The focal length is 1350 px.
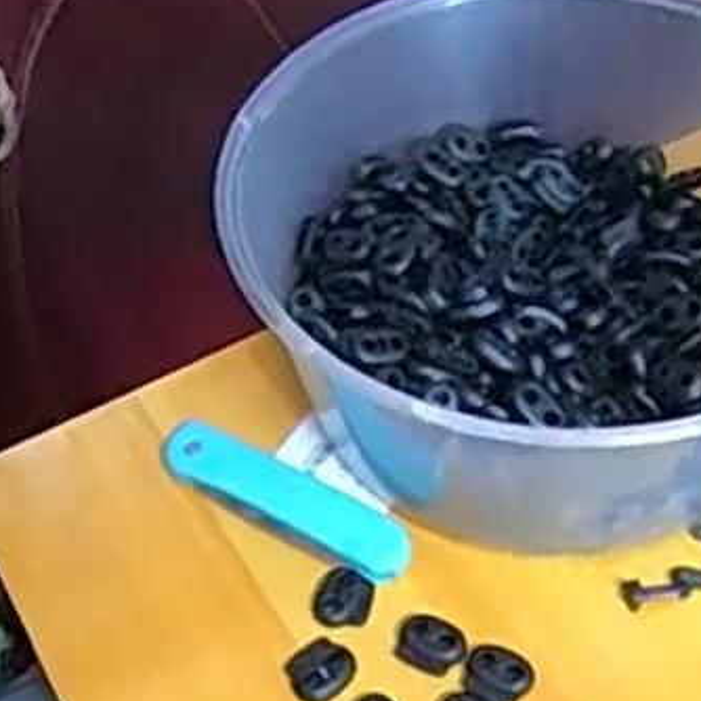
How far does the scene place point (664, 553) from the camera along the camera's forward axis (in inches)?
18.19

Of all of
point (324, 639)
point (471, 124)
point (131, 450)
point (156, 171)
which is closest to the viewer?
point (324, 639)

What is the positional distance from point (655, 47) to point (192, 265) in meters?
0.306

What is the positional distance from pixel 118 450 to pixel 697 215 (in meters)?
0.242

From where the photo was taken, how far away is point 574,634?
444 mm

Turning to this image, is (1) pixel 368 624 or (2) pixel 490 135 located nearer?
(1) pixel 368 624

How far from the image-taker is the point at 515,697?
430 millimetres

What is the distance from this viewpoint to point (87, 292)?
29.06 inches

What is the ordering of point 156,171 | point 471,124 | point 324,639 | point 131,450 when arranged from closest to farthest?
point 324,639, point 131,450, point 471,124, point 156,171

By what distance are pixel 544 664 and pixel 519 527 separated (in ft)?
0.152

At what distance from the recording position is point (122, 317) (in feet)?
2.495

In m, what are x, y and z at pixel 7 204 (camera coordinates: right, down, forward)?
(-0.170, -0.072, 0.666)

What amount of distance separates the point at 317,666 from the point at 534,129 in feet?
0.813

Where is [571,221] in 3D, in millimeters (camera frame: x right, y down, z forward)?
(90, -52, 545)

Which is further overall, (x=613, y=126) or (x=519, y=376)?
(x=613, y=126)

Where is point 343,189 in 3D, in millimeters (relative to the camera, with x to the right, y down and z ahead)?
(-3, -64, 533)

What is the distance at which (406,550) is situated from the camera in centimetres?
45.6

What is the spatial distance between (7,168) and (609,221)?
294mm

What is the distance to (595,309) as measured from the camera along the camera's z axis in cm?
48.3

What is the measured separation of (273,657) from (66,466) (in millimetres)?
112

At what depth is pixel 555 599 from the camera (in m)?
0.452

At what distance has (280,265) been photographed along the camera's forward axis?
1.642ft

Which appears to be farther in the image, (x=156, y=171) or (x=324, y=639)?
(x=156, y=171)
